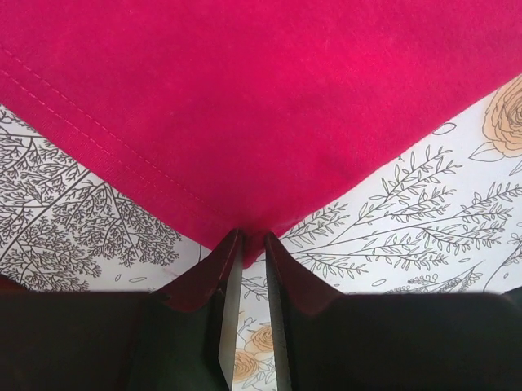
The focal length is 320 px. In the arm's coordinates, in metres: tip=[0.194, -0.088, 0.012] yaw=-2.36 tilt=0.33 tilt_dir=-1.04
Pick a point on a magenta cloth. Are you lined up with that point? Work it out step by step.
Magenta cloth: at (231, 114)
Spot straight below the gripper: (251, 237)
Offset right in the picture ≈ -0.007 m
Offset up in the picture ≈ 0.058 m
Picture right, in the arm's axes = (cos(yaw), sin(yaw)) = (cos(-2.36), sin(-2.36)) = (-0.710, -0.704)
Picture up, in the arm's axes = (-sin(yaw), cos(yaw)) = (0.704, -0.710)
Move = offset right × picture right + offset up × picture up = -0.007 × (-0.710, -0.704) + 0.058 × (0.704, -0.710) = (0.046, -0.036) m
Goal = tip + move = (0.194, -0.088) + (0.046, -0.036) = (0.240, -0.124) m
Length of the move = √(0.046² + (-0.036)²) = 0.058 m
Lined up (within 0.02 m)? 0.058 ≥ 0.02, so no
